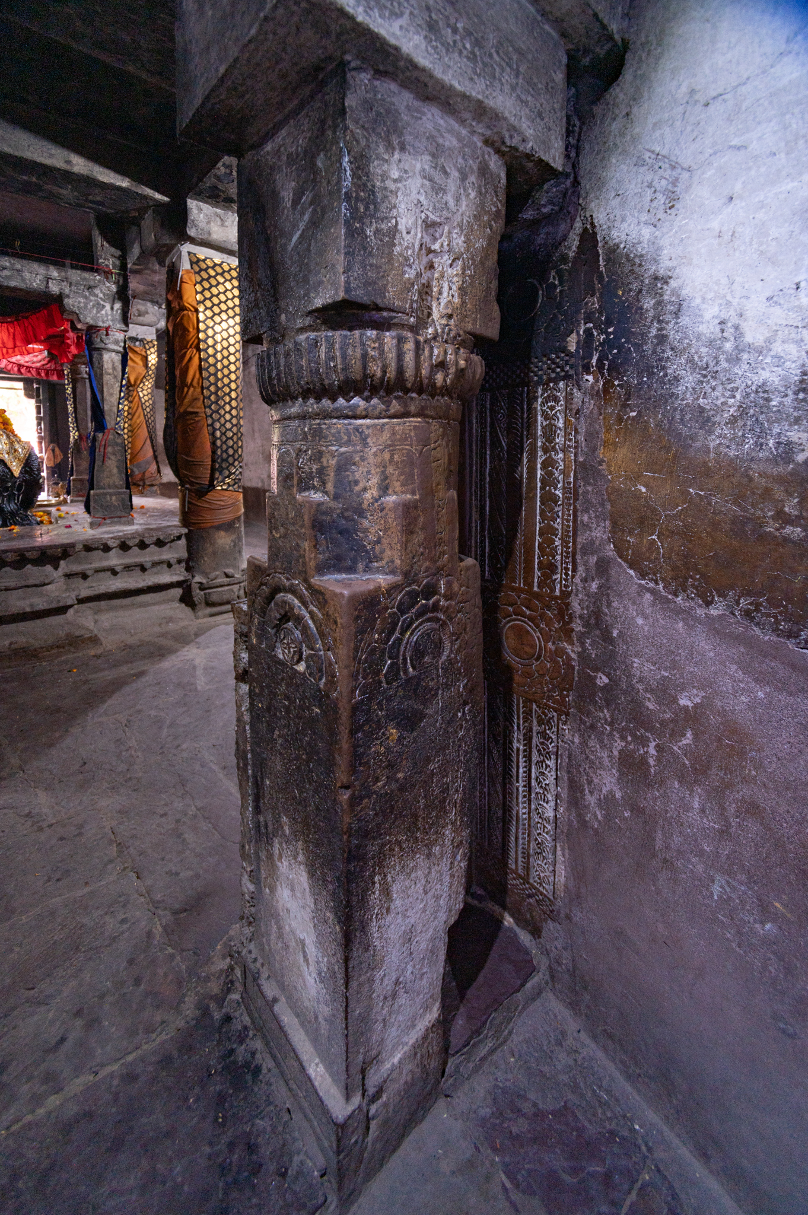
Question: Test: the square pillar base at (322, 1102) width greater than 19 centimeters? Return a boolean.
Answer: true

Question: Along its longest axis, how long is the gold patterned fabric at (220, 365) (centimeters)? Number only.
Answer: 120.1

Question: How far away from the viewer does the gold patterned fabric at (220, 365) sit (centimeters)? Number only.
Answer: 341.4

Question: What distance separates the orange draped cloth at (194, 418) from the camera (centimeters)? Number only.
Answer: 339.8

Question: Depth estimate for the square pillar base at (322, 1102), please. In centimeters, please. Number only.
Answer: 126.3

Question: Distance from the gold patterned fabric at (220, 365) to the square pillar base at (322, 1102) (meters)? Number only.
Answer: 3.188

